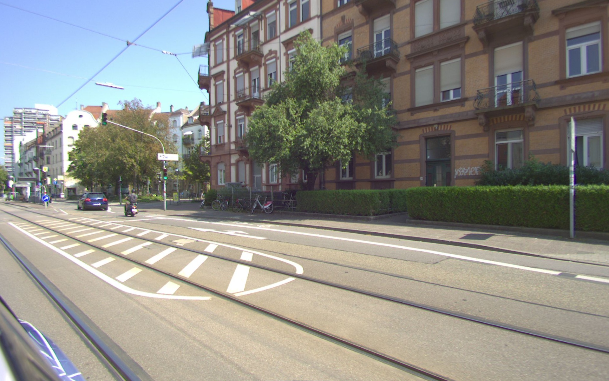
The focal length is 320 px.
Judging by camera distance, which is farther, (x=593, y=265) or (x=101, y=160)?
(x=101, y=160)

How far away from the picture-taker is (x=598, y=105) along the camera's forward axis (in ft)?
39.5

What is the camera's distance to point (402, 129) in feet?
56.2

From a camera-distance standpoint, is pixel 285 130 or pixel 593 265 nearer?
pixel 593 265

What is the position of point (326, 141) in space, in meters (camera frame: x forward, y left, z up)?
(13.93, -1.19, 2.05)

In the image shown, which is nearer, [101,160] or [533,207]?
[533,207]

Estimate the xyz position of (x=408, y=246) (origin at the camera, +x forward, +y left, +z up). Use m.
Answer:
(8.34, -2.86, -1.45)

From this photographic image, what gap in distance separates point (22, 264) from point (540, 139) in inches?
702

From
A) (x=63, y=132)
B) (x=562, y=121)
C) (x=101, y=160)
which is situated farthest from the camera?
(x=63, y=132)

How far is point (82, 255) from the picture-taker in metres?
8.18

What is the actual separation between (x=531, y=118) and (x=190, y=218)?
56.9ft

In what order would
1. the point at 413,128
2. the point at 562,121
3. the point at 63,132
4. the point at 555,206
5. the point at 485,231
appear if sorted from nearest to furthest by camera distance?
the point at 555,206 → the point at 485,231 → the point at 562,121 → the point at 413,128 → the point at 63,132

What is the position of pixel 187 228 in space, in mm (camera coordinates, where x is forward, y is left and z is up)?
(13571, 4828, -1628)

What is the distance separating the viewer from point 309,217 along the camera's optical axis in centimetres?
1535

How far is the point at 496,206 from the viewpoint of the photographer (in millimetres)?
9572

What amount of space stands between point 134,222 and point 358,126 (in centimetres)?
1329

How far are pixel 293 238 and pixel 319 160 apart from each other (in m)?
4.92

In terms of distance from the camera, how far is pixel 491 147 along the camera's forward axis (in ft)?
47.3

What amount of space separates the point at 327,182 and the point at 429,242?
41.0ft

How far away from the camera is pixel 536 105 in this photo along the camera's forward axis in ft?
41.7

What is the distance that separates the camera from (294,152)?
14.2 m

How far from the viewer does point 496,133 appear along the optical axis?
47.4ft

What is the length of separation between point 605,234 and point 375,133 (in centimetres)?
789
